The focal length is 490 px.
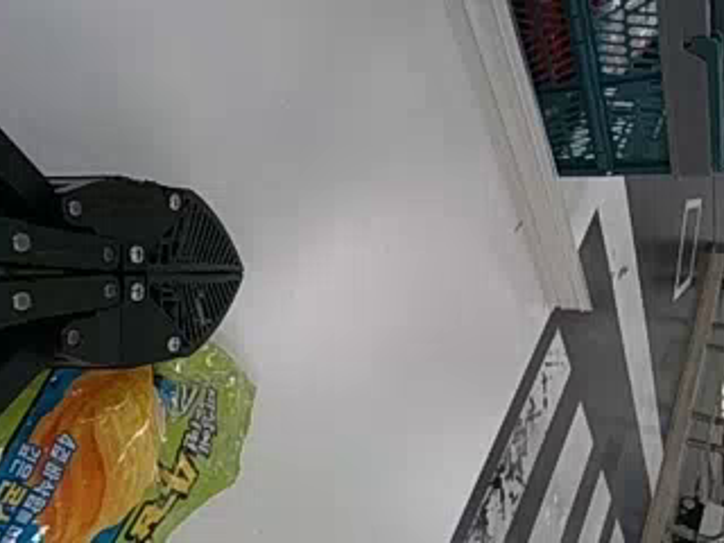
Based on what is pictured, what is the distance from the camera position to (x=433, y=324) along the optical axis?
14.88 inches

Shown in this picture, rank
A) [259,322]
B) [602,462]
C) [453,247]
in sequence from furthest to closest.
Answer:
[602,462] → [453,247] → [259,322]

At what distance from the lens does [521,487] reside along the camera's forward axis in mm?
2450

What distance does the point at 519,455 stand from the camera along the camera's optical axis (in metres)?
2.396

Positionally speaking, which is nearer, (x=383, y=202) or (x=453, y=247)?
(x=383, y=202)

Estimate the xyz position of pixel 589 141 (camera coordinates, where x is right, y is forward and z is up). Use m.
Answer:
(0.209, 0.438, 0.120)

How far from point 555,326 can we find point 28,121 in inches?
106.46

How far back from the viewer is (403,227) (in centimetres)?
34.2

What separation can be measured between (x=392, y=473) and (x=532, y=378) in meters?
2.275

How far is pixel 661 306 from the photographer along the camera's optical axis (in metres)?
4.619

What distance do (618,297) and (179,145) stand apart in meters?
3.779

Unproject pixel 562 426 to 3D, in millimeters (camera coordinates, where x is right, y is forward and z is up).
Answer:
(1182, 2830, -914)

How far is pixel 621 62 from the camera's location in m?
0.371

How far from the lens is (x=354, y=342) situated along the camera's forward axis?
314mm

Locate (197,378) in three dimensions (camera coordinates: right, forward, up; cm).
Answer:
(-7.4, 22.6, -4.9)

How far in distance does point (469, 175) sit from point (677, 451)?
6.677m

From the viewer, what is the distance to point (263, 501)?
271 millimetres

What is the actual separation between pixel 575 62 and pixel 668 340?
18.645 feet

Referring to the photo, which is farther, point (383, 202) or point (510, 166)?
point (510, 166)

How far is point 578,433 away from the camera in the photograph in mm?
3062

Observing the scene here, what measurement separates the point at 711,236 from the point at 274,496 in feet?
27.134

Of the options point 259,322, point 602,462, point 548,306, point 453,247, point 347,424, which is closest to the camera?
point 259,322

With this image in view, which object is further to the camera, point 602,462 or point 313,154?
point 602,462
